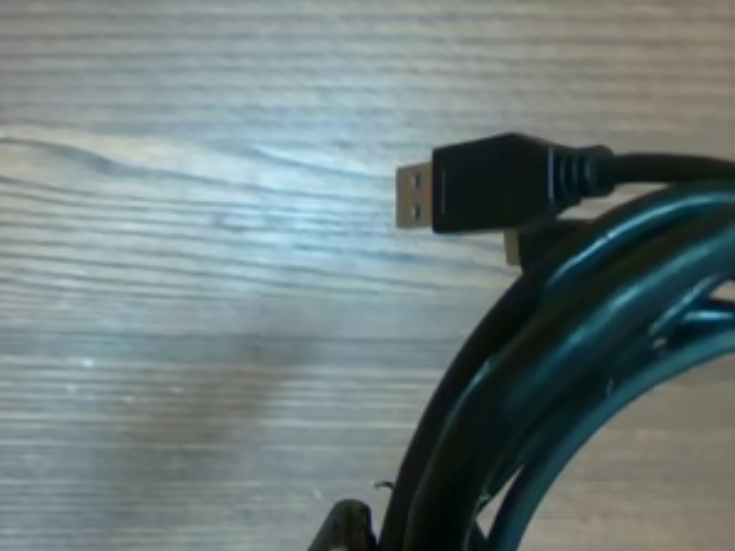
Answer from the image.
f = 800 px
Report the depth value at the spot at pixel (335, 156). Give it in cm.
31.9 cm

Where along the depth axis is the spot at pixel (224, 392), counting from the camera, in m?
0.305 m

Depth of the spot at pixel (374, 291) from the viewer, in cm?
31.9 cm

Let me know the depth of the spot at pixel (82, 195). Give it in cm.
29.9 cm

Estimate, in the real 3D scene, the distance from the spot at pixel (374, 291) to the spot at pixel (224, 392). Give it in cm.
6.9 cm

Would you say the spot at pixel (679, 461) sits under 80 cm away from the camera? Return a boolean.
true

